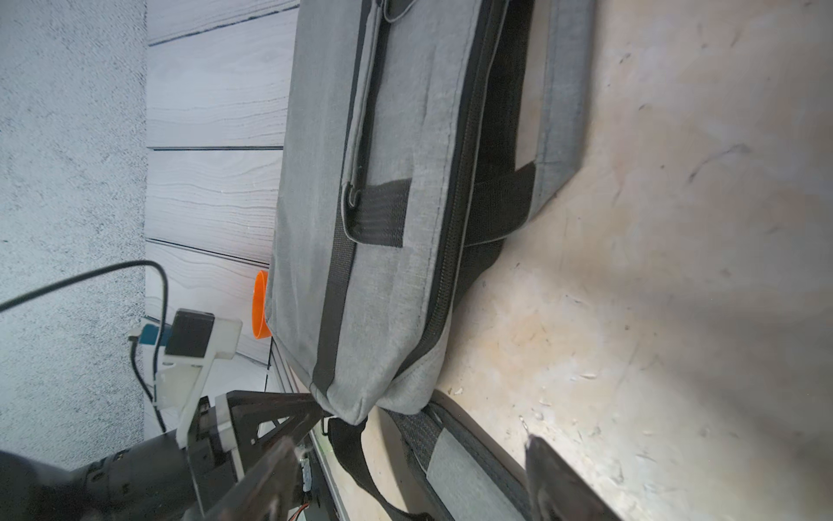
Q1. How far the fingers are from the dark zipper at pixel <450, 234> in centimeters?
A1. 8.2 cm

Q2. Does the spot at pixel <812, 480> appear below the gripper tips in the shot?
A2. yes

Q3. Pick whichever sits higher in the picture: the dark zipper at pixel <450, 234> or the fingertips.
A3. the dark zipper at pixel <450, 234>

